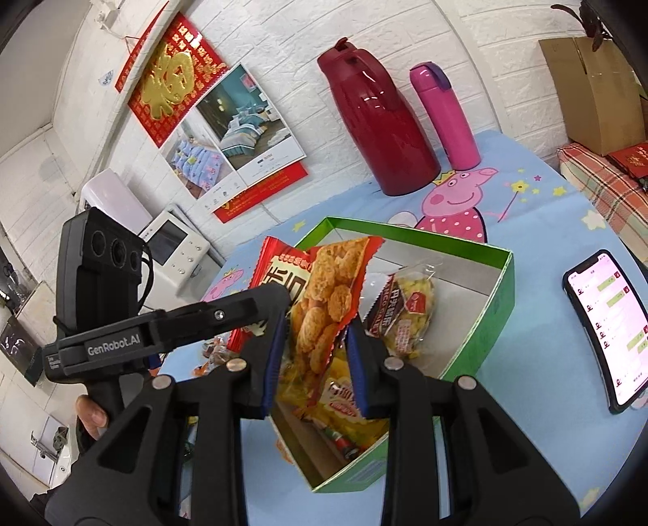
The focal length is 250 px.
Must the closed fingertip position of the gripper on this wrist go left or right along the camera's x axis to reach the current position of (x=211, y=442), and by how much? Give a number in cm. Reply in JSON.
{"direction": "left", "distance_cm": 2.7}

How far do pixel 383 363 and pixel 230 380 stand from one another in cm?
5.3

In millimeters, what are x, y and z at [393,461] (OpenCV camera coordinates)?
(20, 52, 45)

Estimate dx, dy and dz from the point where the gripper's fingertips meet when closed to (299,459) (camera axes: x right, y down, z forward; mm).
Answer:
(-11, 106, 3)

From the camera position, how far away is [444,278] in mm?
251

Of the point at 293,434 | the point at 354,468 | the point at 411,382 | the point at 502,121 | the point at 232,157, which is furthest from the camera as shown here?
the point at 232,157

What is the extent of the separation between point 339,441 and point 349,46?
1.823ft

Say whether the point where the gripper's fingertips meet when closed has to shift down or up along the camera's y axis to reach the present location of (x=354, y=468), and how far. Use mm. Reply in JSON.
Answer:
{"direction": "down", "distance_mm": 94}

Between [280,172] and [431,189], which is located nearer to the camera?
[431,189]

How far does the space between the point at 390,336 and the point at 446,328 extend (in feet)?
0.207

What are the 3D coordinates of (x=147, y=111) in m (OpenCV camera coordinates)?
(-0.541, -0.473, 0.574)

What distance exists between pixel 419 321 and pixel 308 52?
1.888 feet

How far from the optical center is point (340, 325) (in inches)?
4.41

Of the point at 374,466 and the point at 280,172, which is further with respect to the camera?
the point at 280,172

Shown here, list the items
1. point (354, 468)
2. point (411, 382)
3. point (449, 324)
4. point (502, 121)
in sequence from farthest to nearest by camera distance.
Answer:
point (502, 121) → point (449, 324) → point (354, 468) → point (411, 382)

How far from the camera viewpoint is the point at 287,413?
19.8cm

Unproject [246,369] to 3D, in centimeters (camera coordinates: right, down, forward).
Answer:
(-2.3, 3.9, 7.7)

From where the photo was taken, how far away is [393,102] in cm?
35.7

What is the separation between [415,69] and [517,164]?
0.235 metres

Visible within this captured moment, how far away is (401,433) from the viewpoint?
0.050 meters

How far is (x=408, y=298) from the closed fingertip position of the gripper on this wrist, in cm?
12.4

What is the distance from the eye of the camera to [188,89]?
509mm

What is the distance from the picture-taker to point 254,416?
0.066 metres

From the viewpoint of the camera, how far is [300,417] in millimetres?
202

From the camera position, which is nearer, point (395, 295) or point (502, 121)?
point (395, 295)

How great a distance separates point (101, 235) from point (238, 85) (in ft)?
1.807

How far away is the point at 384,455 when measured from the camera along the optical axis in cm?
12.2
